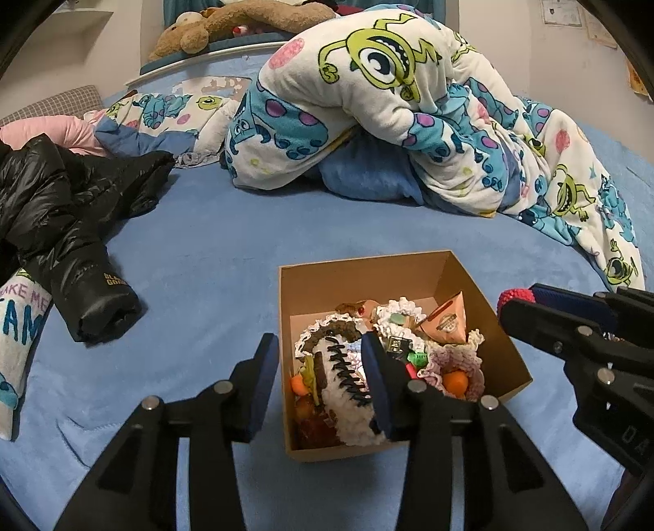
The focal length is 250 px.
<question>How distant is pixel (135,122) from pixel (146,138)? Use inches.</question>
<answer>Best guess: 3.7in.</answer>
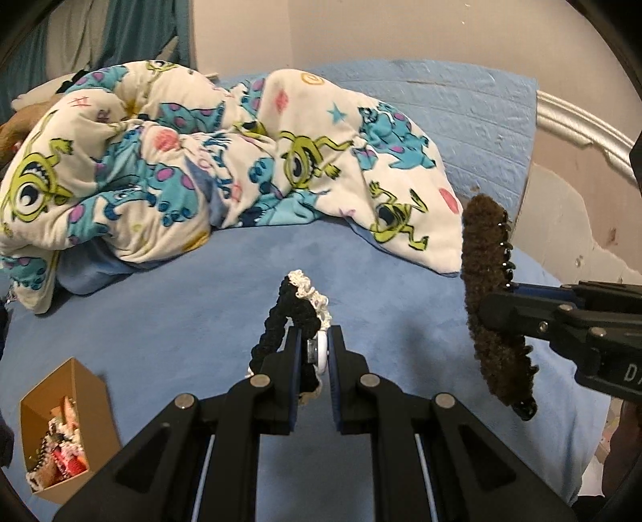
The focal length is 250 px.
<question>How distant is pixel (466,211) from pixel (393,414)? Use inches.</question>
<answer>Best guess: 4.8in.</answer>
